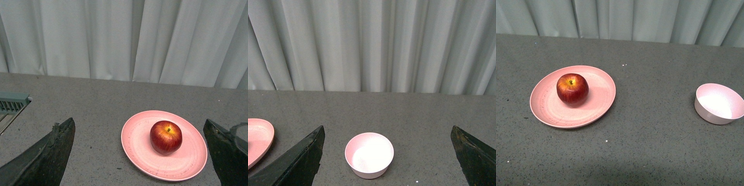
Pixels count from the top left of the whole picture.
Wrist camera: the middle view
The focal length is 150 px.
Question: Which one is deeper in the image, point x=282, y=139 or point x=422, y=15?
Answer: point x=422, y=15

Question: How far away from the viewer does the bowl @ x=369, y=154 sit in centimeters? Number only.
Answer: 42.4

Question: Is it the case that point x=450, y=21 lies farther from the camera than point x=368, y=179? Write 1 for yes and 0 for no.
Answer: 1

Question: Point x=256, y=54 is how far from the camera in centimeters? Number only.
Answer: 63.4

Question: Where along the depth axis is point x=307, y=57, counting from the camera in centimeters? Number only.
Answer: 63.4

